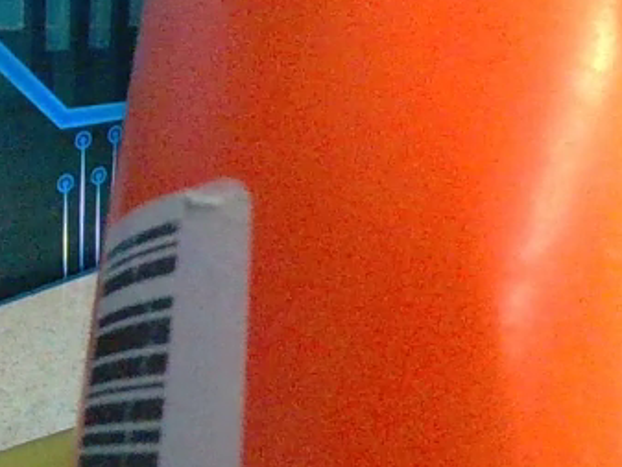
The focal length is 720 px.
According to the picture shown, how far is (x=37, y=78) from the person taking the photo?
2.065ft

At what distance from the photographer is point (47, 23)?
2.021ft

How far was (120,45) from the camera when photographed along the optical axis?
68.3cm

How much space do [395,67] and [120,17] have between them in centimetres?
67.6

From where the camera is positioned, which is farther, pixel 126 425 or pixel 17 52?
pixel 17 52

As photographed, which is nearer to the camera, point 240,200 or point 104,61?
point 240,200

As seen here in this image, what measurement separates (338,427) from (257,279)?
11 mm

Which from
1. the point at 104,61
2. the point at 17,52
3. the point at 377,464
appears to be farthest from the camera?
the point at 104,61

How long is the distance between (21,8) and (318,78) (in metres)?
0.616

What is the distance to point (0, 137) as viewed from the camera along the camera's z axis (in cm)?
62.1

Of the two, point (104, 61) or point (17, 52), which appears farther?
point (104, 61)

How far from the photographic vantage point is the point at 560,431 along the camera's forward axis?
0.044m

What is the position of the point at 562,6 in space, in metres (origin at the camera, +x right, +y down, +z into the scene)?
(0.019, -0.017, 0.051)

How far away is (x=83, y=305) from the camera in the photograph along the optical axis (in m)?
0.663

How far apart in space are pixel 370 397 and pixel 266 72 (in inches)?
0.93

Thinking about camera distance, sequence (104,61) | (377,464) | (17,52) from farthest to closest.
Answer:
(104,61), (17,52), (377,464)

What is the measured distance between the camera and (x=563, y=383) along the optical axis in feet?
0.146

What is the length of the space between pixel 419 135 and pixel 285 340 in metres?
0.016

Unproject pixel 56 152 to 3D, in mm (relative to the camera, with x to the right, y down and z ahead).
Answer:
(-227, -74, 670)

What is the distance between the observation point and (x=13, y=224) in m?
0.662

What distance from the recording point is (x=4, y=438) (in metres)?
0.505

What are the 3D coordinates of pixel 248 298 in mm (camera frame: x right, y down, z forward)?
(-4, 4, 48)
